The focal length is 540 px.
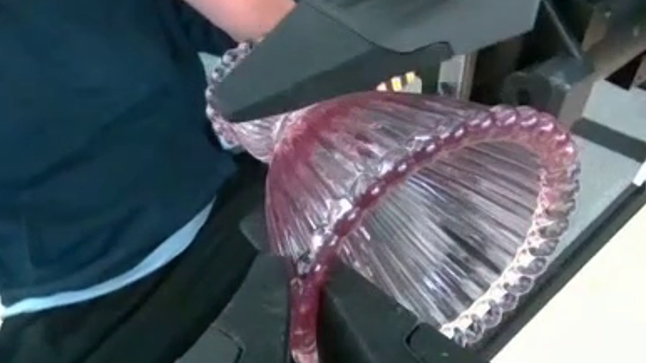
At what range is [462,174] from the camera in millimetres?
142

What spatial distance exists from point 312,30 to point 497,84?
0.068 meters

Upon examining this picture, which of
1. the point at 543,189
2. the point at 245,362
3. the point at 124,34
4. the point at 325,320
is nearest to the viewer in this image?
the point at 245,362

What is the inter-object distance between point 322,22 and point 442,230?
0.062m

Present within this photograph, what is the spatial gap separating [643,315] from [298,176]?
0.430 m

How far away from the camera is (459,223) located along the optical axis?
14.6 centimetres

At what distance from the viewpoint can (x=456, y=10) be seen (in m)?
0.132

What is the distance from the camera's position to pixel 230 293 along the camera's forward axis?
2.473 ft

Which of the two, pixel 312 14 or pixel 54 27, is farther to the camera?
pixel 54 27

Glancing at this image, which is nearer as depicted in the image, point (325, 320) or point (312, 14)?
point (325, 320)

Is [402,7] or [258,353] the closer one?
[258,353]

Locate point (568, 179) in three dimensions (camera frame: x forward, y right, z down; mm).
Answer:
(130, 55, 0)

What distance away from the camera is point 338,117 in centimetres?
12.2

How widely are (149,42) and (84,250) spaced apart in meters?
0.298

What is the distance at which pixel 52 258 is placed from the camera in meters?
0.714

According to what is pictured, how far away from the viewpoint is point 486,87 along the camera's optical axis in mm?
180

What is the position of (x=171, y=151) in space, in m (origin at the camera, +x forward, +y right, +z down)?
(0.758, -0.216, -0.043)

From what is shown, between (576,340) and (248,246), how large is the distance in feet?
1.465

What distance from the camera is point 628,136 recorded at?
56.2 cm

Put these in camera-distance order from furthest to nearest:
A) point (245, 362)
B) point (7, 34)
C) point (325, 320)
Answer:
point (7, 34) > point (325, 320) > point (245, 362)

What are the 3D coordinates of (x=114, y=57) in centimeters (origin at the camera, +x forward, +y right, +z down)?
(68.1, -26.9, -16.0)

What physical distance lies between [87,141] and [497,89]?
0.632m

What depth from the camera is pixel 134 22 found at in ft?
2.288
